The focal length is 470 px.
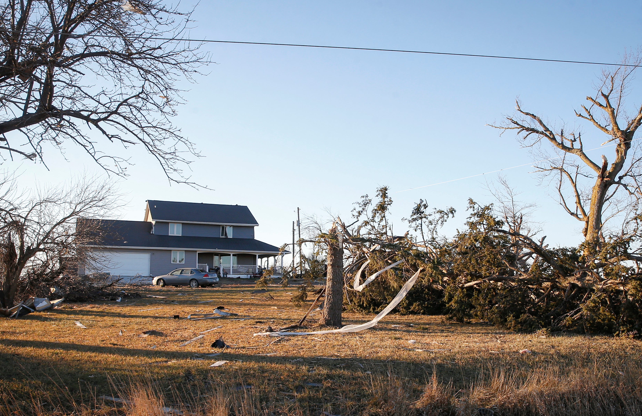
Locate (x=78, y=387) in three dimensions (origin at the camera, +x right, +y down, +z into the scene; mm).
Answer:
(-2738, 2034, 5279)

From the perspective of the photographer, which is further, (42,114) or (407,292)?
(407,292)

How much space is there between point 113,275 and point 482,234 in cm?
2447

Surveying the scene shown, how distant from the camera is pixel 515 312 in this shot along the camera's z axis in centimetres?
1071

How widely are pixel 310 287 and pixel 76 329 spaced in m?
6.00

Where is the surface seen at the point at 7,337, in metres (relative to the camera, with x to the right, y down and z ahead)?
(-5.87, 2.43, 8.80)

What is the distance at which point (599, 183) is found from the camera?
1825 centimetres

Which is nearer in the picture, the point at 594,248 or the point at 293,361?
the point at 293,361

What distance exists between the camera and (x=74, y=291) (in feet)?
56.1

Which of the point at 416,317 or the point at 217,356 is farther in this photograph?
the point at 416,317

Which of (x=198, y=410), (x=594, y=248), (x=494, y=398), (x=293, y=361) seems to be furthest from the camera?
(x=594, y=248)

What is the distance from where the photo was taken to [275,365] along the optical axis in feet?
21.0

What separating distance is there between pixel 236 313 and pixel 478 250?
6941 millimetres

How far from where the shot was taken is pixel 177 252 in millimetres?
33224

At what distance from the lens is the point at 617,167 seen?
59.3 feet

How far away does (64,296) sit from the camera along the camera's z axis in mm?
16813

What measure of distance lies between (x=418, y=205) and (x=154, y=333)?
7.82m

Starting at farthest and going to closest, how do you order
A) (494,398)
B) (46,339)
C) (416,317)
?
(416,317)
(46,339)
(494,398)

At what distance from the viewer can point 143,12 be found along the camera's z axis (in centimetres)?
653

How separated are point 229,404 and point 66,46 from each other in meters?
5.01

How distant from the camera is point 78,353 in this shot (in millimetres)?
7178

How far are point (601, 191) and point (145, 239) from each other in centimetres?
2765

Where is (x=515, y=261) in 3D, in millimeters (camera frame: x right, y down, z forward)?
(4628, 1273, 11058)
